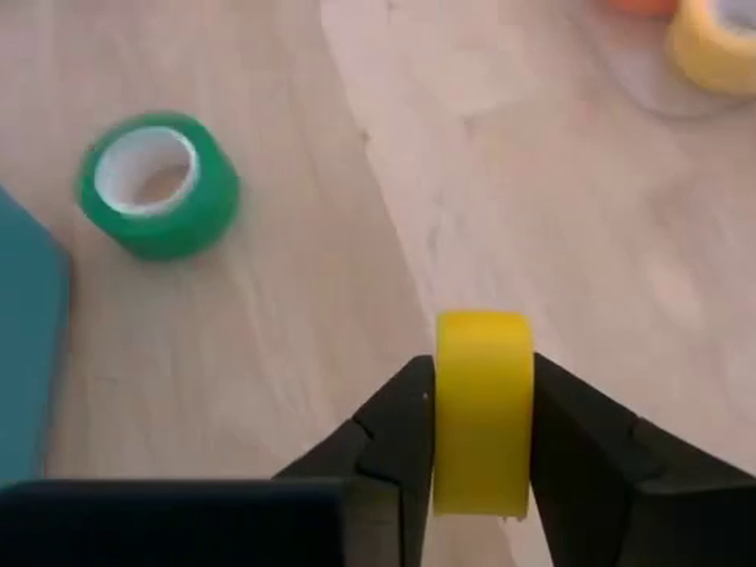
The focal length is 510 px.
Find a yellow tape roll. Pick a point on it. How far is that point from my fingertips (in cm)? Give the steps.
Where the fingertips would meet: pixel (473, 373), depth ≈ 10.9 cm
Yellow tape roll: pixel (484, 413), depth ≈ 8.8 cm
Ahead = object depth - fingertip depth = 8.8 - 10.9 = -2.1 cm
Right of the fingertips ≈ 0.0 cm
Down from the fingertips ≈ 0.3 cm
Straight-line distance = √(ahead² + right² + down²) = √((-2.1)² + 0.0² + 0.3²) = 2.1 cm
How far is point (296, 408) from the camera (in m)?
0.200
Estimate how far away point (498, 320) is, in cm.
9.4
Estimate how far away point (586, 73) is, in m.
0.256
